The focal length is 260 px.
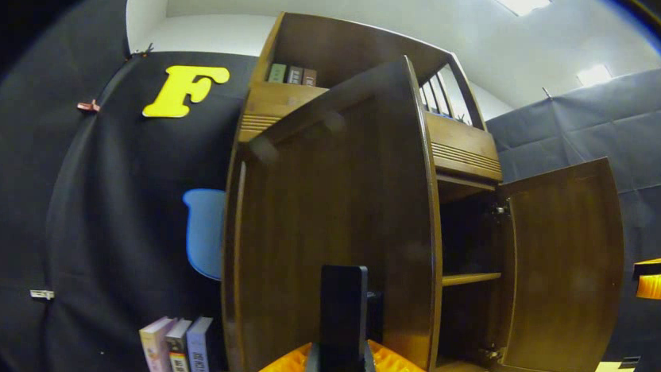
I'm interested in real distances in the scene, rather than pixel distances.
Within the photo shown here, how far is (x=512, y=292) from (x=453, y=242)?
244 mm

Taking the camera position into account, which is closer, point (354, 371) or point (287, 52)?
point (354, 371)

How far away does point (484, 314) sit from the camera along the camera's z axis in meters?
0.47

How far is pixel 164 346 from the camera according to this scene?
30.6cm

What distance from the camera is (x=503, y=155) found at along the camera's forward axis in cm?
121.0

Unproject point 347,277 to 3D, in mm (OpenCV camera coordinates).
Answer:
(8, 48, 111)

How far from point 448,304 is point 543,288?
0.32 m

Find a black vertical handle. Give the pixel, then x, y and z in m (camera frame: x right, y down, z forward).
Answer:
[342,317], at (0.006, 0.069, 0.104)

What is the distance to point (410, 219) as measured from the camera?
143 millimetres

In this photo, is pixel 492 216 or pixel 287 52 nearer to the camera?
pixel 492 216

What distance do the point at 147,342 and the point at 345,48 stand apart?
1034mm

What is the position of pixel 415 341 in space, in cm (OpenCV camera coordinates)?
(5.1, 10.2, 11.7)

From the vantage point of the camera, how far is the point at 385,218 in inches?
6.02

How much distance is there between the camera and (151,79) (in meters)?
0.76

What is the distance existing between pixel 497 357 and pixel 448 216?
1.512ft

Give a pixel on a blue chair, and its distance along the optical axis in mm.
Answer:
[203,230], 695 mm

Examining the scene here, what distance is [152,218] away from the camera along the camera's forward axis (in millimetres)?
637

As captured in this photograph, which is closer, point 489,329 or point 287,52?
point 489,329

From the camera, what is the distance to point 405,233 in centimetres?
14.2
